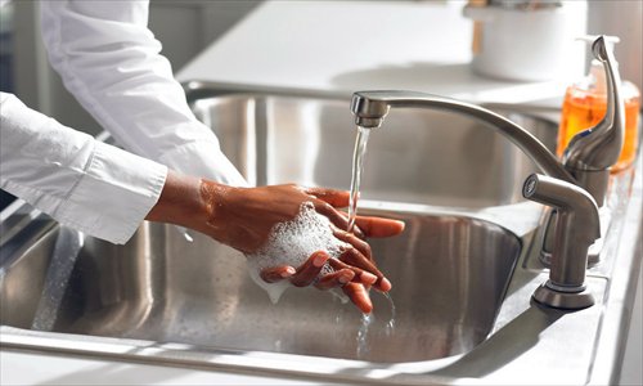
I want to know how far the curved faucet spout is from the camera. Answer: The depth is 1.82 m.
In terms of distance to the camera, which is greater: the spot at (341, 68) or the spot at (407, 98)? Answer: The spot at (341, 68) is farther.
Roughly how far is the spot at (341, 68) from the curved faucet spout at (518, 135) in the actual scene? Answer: That's roughly 0.69 m.
